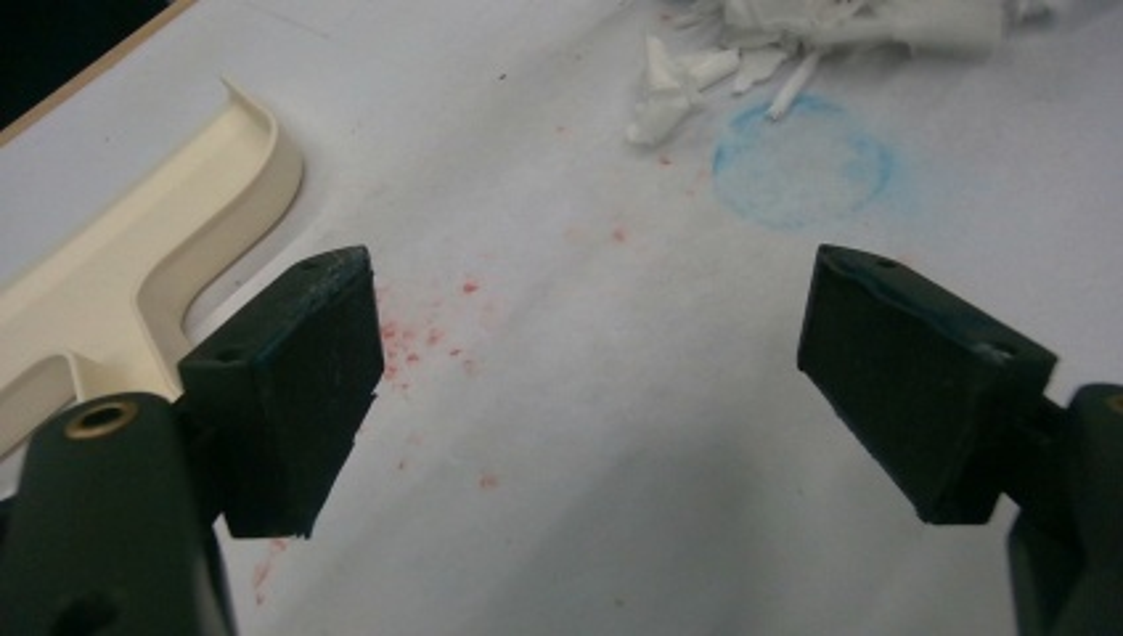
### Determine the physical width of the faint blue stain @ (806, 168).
0.045 meters

